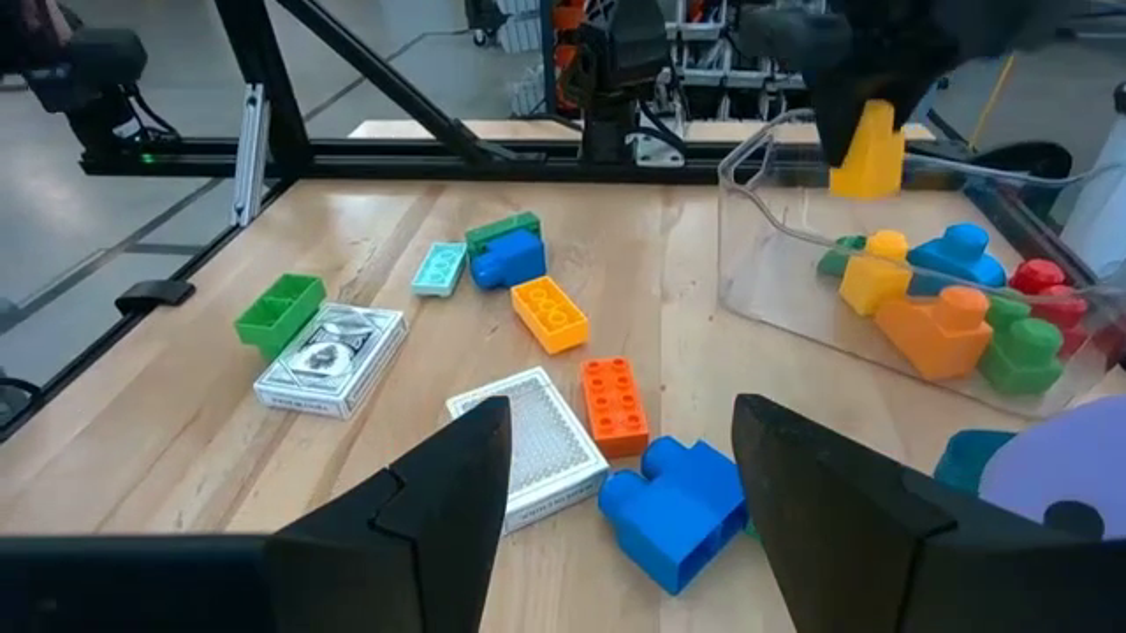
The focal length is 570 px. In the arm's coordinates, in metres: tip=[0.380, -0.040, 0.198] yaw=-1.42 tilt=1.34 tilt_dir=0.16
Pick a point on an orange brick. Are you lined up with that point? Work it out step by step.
Orange brick: pixel (616, 412)
Spot straight below the gripper: below the image
Offset right in the image ≈ 0.015 m
Offset up in the image ≈ 0.169 m
Image right, in the arm's axes = (cos(yaw), sin(yaw)) = (cos(-1.42), sin(-1.42)) = (0.150, -0.989)
Image up, in the arm's axes = (-sin(yaw), cos(yaw)) = (0.989, 0.150)
Move = offset right × image right + offset up × image up = 0.015 × (0.150, -0.989) + 0.169 × (0.989, 0.150) = (0.169, 0.011) m
Goal = tip + move = (0.380, -0.040) + (0.169, 0.011) = (0.549, -0.029) m
Length of the move = √(0.169² + 0.011²) = 0.169 m
Lined up (within 0.02 m)? 0.169 ≥ 0.02, so no
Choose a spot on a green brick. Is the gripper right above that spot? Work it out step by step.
Green brick: pixel (479, 236)
Spot straight below the gripper: below the image
Offset right in the image ≈ -0.089 m
Offset up in the image ≈ 0.358 m
Image right, in the arm's axes = (cos(yaw), sin(yaw)) = (cos(-1.42), sin(-1.42)) = (0.150, -0.989)
Image up, in the arm's axes = (-sin(yaw), cos(yaw)) = (0.989, 0.150)
Move = offset right × image right + offset up × image up = -0.089 × (0.150, -0.989) + 0.358 × (0.989, 0.150) = (0.341, 0.142) m
Goal = tip + move = (0.380, -0.040) + (0.341, 0.142) = (0.721, 0.102) m
Length of the move = √(0.341² + 0.142²) = 0.369 m
Lined up (within 0.02 m)? 0.369 ≥ 0.02, so no
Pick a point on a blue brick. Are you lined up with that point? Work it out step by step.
Blue brick: pixel (511, 264)
Spot straight below the gripper: below the image
Offset right in the image ≈ -0.061 m
Offset up in the image ≈ 0.326 m
Image right, in the arm's axes = (cos(yaw), sin(yaw)) = (cos(-1.42), sin(-1.42)) = (0.150, -0.989)
Image up, in the arm's axes = (-sin(yaw), cos(yaw)) = (0.989, 0.150)
Move = offset right × image right + offset up × image up = -0.061 × (0.150, -0.989) + 0.326 × (0.989, 0.150) = (0.313, 0.109) m
Goal = tip + move = (0.380, -0.040) + (0.313, 0.109) = (0.693, 0.069) m
Length of the move = √(0.313² + 0.109²) = 0.331 m
Lined up (within 0.02 m)? 0.331 ≥ 0.02, so no
